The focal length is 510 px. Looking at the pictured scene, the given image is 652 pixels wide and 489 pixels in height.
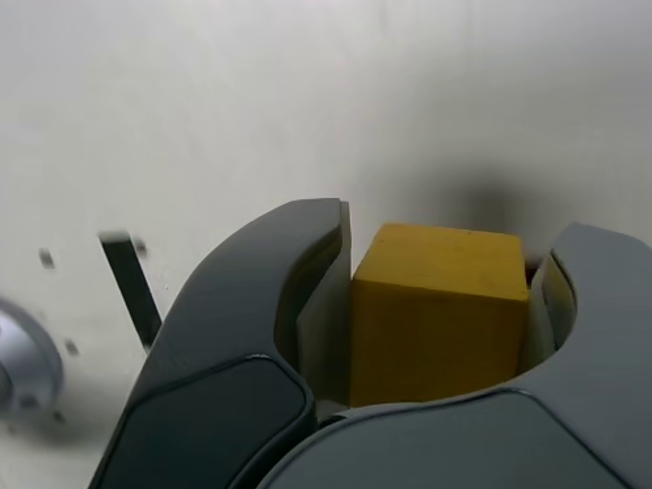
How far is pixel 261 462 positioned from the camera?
62 mm

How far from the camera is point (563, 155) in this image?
0.245m

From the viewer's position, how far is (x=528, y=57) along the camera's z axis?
0.230 metres

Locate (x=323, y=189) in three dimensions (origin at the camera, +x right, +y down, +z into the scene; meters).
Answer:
(-0.001, -0.029, 0.270)

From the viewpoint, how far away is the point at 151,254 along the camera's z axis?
30.3 centimetres

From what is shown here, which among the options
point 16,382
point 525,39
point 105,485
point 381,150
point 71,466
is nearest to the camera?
point 105,485

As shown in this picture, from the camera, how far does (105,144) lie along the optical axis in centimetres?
27.8

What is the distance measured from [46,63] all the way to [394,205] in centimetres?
19.1

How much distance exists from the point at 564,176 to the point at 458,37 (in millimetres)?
84

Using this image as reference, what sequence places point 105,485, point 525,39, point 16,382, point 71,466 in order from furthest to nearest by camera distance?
point 71,466, point 16,382, point 525,39, point 105,485

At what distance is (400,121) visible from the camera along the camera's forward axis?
0.249 metres

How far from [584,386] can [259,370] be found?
4.4cm

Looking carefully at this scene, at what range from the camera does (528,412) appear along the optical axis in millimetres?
61

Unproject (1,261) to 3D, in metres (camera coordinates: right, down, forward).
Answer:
(-0.203, 0.011, 0.320)

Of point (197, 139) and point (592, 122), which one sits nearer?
point (592, 122)

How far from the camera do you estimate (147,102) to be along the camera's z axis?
26.5 centimetres

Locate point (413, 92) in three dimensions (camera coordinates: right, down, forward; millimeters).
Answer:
(41, -71, 243)

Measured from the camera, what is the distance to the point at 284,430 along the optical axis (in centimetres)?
6.5

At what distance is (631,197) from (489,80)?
92 millimetres

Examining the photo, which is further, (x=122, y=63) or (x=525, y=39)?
(x=122, y=63)

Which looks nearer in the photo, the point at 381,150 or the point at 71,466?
the point at 381,150

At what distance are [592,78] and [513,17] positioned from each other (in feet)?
0.147

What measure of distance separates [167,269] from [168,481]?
0.257m
